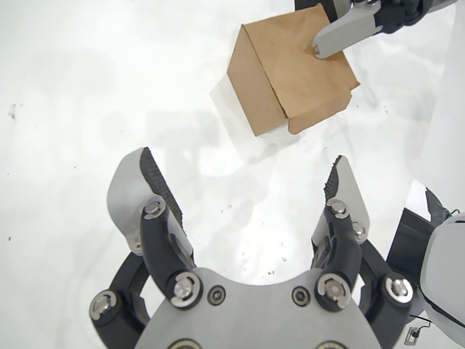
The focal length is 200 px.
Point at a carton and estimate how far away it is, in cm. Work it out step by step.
Location: (289, 70)
Edge pixels: (265, 19), (314, 125)
Apparent span = sqrt((314 - 265)**2 + (125 - 19)**2) = 117 px
Actual span ~ 9.7 cm
Depth = focal length * actual span / apparent span = 200 * 9.7 / 117 = 16.6 cm
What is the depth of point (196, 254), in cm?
20.1
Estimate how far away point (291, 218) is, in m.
0.235
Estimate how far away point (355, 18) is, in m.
0.145
